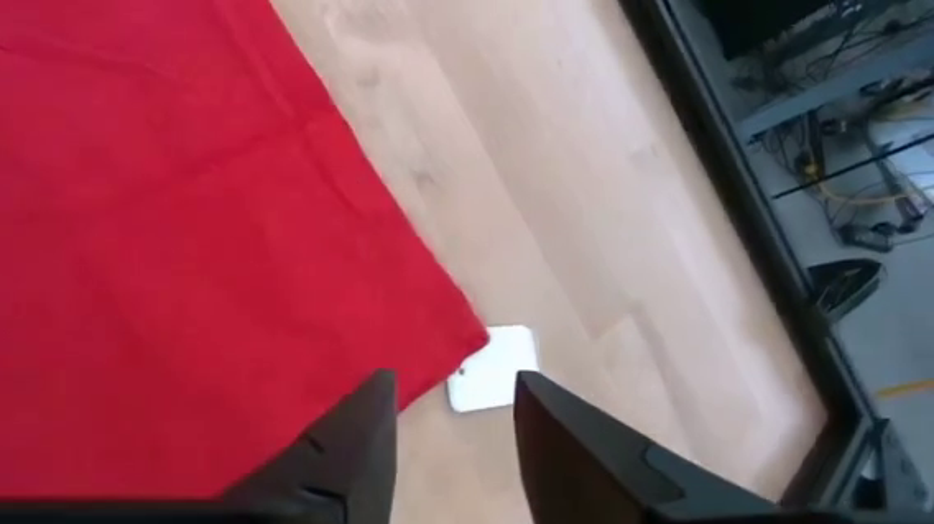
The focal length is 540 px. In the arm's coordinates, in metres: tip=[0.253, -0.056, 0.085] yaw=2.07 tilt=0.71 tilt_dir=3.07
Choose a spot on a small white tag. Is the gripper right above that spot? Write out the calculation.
Small white tag: pixel (490, 370)
Where the gripper would land: (323, 401)
Error right in the image ≈ 0.078 m
Error up in the image ≈ 0.016 m
Image right, in the arm's axes = (cos(yaw), sin(yaw)) = (cos(2.07), sin(2.07)) = (-0.479, 0.878)
Image up, in the arm's axes = (-sin(yaw), cos(yaw)) = (-0.878, -0.479)
Move = error right * image right + error up * image up = 0.078 * (-0.479, 0.878) + 0.016 * (-0.878, -0.479) = (-0.051, 0.061) m
Goal = tip + move = (0.253, -0.056) + (-0.051, 0.061) = (0.202, 0.005) m
Length of the move = sqrt((-0.051)^2 + 0.061^2) = 0.080 m
Lined up (within 0.02 m)? 0.080 >= 0.02, so no
